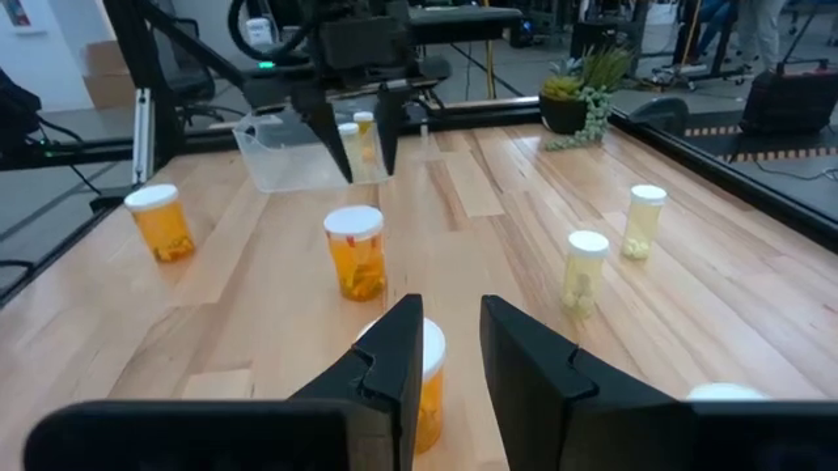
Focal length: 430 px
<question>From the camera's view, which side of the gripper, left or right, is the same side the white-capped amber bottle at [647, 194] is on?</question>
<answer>Right</answer>
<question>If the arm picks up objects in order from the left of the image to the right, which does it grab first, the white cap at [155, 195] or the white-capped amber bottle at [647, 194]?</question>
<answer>The white cap</answer>
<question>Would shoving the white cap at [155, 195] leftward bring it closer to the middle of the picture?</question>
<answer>No</answer>
